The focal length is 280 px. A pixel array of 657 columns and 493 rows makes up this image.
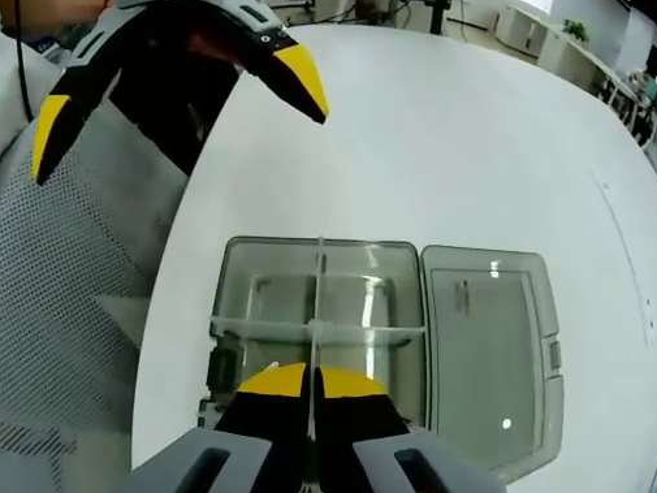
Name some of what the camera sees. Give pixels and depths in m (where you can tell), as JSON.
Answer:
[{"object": "thin clear divider", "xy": [324, 295]}, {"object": "box", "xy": [258, 267], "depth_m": 0.181}, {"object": "mesh chair", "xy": [38, 314]}]

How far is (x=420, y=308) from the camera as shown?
147 millimetres

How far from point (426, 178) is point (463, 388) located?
184mm

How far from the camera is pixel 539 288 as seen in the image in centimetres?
16.1

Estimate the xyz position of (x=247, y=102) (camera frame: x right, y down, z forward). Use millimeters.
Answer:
(-102, -187, 311)

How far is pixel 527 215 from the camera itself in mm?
227

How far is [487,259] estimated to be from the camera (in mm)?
169

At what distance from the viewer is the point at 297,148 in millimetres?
262

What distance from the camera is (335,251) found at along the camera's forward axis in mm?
165

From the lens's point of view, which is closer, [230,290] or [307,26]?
[230,290]

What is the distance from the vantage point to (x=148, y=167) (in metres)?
0.209

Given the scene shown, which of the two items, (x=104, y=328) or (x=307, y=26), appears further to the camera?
(x=307, y=26)

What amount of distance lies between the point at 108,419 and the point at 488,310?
0.296 m

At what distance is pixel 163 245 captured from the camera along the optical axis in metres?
0.232

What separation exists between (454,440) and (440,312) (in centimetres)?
8.0

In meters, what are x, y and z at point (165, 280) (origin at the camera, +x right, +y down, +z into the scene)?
(-0.129, 0.028, 0.193)

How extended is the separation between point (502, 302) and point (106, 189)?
320 millimetres

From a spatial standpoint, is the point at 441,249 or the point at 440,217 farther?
the point at 440,217
